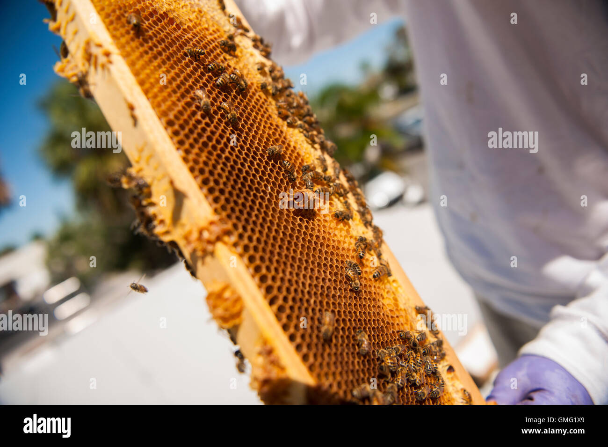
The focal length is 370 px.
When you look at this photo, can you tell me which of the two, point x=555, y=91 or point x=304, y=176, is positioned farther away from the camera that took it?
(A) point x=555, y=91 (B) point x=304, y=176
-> A
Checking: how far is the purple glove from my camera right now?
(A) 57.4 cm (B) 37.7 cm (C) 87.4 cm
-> B
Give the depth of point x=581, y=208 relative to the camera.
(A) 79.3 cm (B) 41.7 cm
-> B
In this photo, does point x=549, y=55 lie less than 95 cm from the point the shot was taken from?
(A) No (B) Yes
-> B
